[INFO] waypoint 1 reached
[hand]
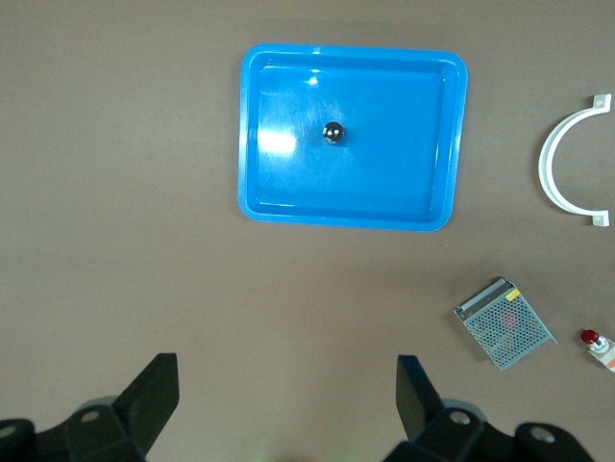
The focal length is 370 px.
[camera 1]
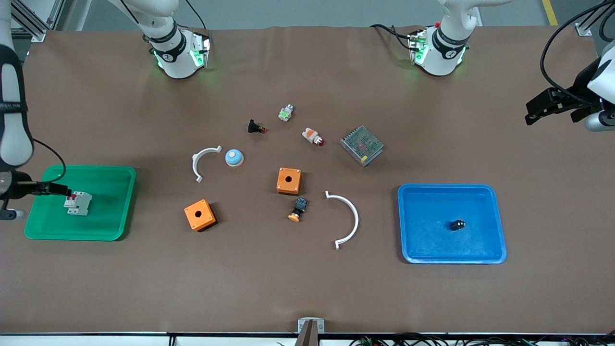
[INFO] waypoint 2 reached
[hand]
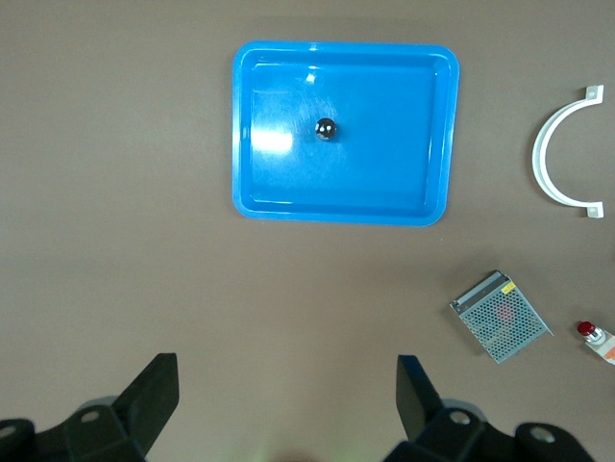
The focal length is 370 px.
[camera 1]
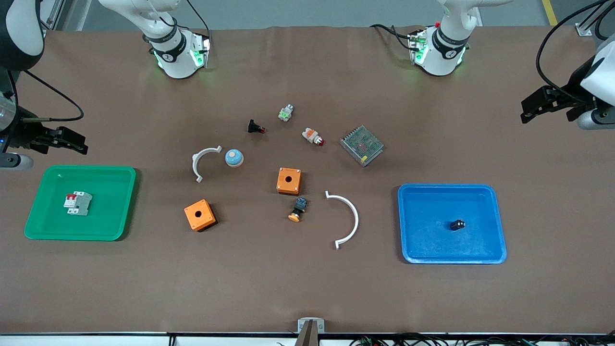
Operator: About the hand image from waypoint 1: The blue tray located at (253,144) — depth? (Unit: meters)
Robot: 0.585 meters
